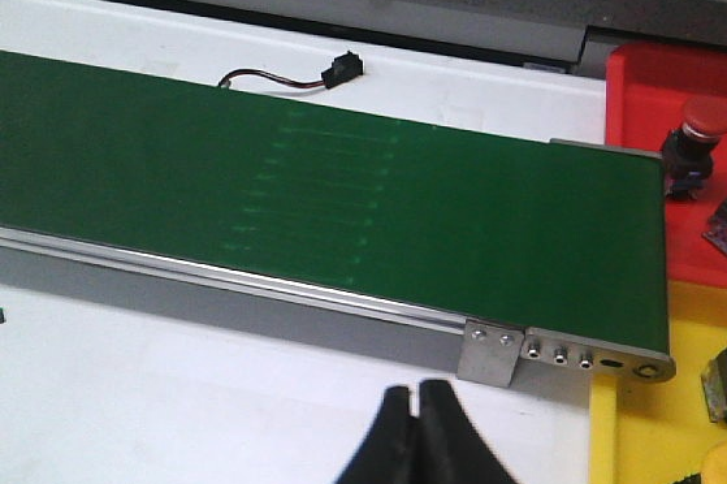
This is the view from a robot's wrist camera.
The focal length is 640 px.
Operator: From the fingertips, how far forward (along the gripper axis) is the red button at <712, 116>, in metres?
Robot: 0.355 metres
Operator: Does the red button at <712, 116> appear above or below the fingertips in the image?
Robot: Above
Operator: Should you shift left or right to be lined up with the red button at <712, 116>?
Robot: Right
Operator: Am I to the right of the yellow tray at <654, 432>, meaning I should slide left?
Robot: Nope
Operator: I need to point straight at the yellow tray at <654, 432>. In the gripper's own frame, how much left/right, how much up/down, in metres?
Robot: Right 0.142 metres / down 0.164 metres
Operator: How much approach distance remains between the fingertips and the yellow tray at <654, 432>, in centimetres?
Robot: 23.1 centimetres
